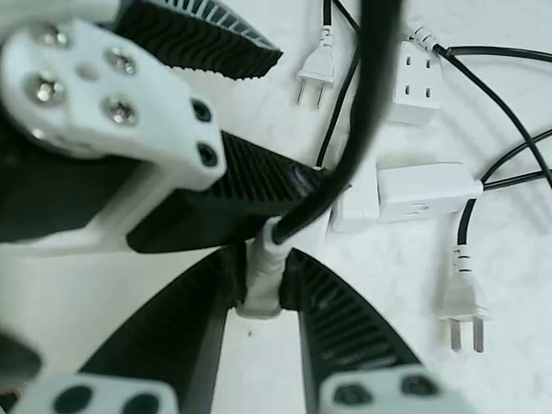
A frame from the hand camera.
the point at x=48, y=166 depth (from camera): 7.2 centimeters.
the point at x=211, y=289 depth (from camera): 11.3 centimeters.
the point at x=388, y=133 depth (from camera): 26.0 centimeters.
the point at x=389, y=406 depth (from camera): 7.3 centimeters.
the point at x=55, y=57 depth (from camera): 6.9 centimeters.
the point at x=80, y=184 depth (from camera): 8.0 centimeters.
